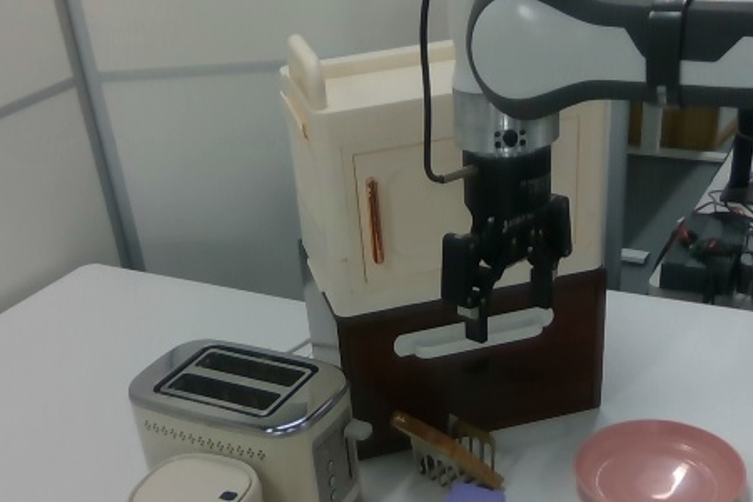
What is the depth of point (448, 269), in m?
0.874
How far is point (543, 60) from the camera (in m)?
0.669
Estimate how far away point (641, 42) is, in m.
0.637
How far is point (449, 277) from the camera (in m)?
0.880
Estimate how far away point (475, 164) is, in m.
0.854
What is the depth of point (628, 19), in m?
0.637
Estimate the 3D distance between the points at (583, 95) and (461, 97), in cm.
17.0
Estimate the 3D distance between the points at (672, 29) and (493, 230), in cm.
27.3
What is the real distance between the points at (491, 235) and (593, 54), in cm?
23.7
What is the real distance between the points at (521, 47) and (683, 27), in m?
0.104
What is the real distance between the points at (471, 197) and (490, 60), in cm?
19.0
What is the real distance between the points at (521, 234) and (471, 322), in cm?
9.0
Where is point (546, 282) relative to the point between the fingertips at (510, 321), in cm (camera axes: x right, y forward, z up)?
3.5, 0.7, 3.6
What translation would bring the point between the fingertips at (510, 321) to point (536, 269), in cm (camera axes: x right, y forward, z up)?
2.6, 1.1, 4.9
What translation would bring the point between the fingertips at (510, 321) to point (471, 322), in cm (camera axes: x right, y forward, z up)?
-4.0, -4.4, -0.4
